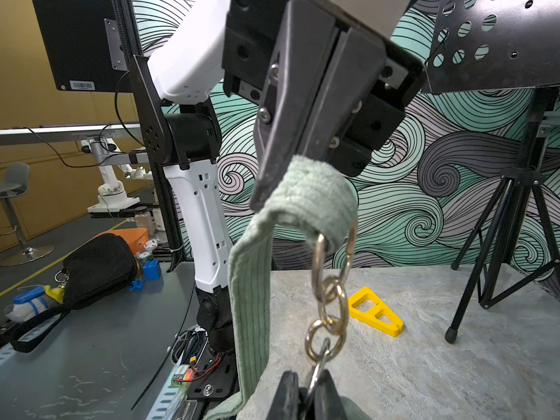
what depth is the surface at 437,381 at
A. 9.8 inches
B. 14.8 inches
B

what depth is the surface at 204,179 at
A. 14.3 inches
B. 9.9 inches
A

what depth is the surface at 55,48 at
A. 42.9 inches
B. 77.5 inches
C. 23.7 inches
C

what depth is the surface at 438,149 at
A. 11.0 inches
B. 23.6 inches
B

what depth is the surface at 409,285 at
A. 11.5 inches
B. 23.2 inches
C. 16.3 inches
B

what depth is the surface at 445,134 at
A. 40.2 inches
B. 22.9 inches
B

